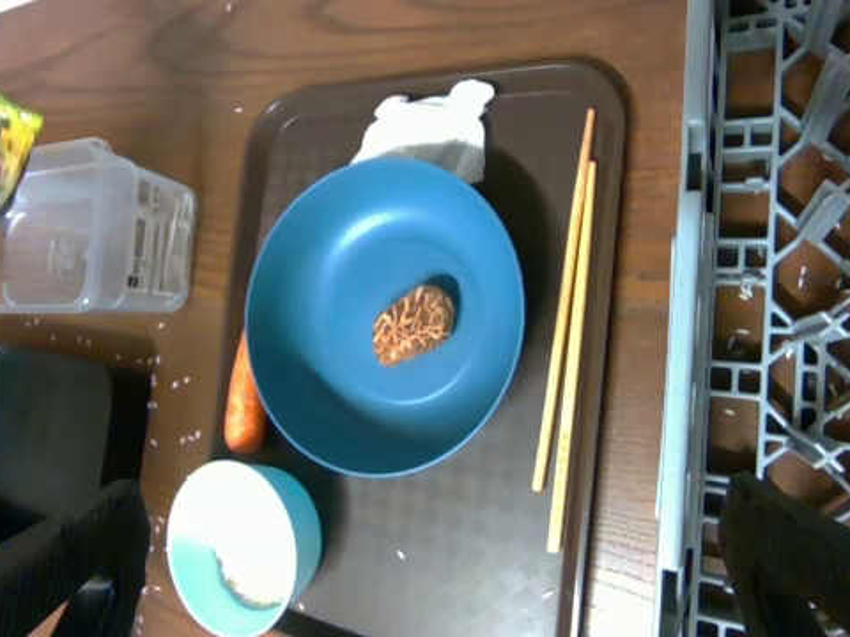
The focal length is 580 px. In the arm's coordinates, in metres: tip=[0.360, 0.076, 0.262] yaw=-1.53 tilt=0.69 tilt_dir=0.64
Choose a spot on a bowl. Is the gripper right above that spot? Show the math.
Bowl: at (390, 229)
Spot straight below the gripper: (634, 426)
Offset right in the picture ≈ -0.160 m
Offset up in the picture ≈ 0.134 m
Picture right, in the arm's axes = (cos(yaw), sin(yaw)) = (cos(-1.53), sin(-1.53)) = (0.041, -0.999)
Picture up, in the arm's axes = (-sin(yaw), cos(yaw)) = (0.999, 0.041)
Move = offset right × picture right + offset up × picture up = -0.160 × (0.041, -0.999) + 0.134 × (0.999, 0.041) = (0.127, 0.165) m
Target = tip + move = (0.360, 0.076) + (0.127, 0.165) = (0.487, 0.241) m
Length of the move = √(0.127² + 0.165²) = 0.208 m
Lined up (within 0.02 m)? 0.208 ≥ 0.02, so no
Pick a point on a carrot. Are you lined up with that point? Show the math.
Carrot: at (243, 423)
Spot straight below the gripper: (634, 426)
Offset right in the picture ≈ -0.277 m
Offset up in the picture ≈ -0.006 m
Picture right, in the arm's axes = (cos(yaw), sin(yaw)) = (cos(-1.53), sin(-1.53)) = (0.041, -0.999)
Picture up, in the arm's axes = (-sin(yaw), cos(yaw)) = (0.999, 0.041)
Move = offset right × picture right + offset up × picture up = -0.277 × (0.041, -0.999) + (-0.006) × (0.999, 0.041) = (-0.017, 0.276) m
Target = tip + move = (0.360, 0.076) + (-0.017, 0.276) = (0.343, 0.352) m
Length of the move = √((-0.017)² + 0.276²) = 0.277 m
Lined up (within 0.02 m)? 0.277 ≥ 0.02, so no
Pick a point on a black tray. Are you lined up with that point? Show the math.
Black tray: at (475, 583)
Spot straight below the gripper: (634, 426)
Offset right in the picture ≈ -0.101 m
Offset up in the picture ≈ -0.102 m
Picture right, in the arm's axes = (cos(yaw), sin(yaw)) = (cos(-1.53), sin(-1.53)) = (0.041, -0.999)
Picture up, in the arm's axes = (-sin(yaw), cos(yaw)) = (0.999, 0.041)
Move = offset right × picture right + offset up × picture up = -0.101 × (0.041, -0.999) + (-0.102) × (0.999, 0.041) = (-0.106, 0.097) m
Target = tip + move = (0.360, 0.076) + (-0.106, 0.097) = (0.254, 0.173) m
Length of the move = √((-0.106)² + 0.097²) = 0.144 m
Lined up (within 0.02 m)? 0.144 ≥ 0.02, so no
